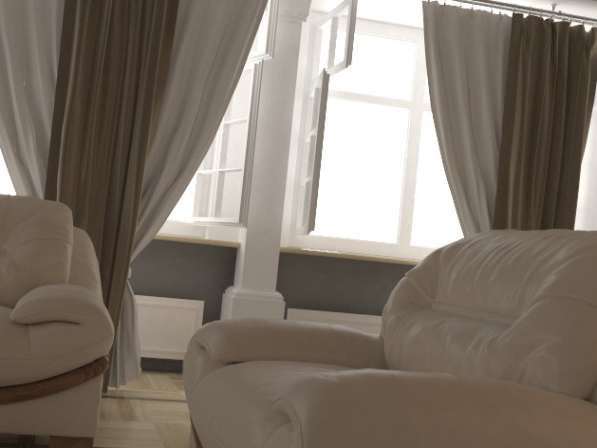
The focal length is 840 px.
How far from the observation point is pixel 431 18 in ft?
15.1

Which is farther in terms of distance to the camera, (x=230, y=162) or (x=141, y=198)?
(x=230, y=162)

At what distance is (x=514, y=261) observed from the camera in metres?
2.08

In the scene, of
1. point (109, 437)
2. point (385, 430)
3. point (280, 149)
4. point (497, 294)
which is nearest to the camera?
point (385, 430)

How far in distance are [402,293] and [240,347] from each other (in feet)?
1.65

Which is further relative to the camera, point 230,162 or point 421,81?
point 421,81

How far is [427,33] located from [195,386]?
2.90 meters

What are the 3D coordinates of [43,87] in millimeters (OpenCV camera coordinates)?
(-1243, -664, 4034)

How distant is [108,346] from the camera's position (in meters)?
2.79

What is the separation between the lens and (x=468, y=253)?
7.68 feet

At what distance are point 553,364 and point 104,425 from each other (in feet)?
7.07

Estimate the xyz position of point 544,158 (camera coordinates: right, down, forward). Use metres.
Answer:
(1.36, -0.36, 4.76)

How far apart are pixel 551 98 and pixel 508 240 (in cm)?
277

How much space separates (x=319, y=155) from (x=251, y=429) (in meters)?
3.02

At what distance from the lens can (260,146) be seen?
15.5 feet

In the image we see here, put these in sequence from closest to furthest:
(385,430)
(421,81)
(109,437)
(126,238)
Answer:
(385,430)
(109,437)
(126,238)
(421,81)

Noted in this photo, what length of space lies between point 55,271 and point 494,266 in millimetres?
1830

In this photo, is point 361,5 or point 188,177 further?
point 361,5

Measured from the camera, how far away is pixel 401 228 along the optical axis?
547 cm

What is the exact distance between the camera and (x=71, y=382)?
2758mm

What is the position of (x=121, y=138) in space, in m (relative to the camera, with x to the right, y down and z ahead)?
(-0.87, -0.42, 4.09)

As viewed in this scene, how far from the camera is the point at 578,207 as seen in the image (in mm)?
5087

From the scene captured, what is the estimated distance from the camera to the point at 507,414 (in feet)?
4.95
